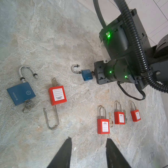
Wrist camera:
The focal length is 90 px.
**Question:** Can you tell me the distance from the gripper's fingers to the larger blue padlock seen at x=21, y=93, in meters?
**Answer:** 0.201 m away.

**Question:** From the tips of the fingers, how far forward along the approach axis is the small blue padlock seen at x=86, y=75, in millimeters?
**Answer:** 265 mm ahead.

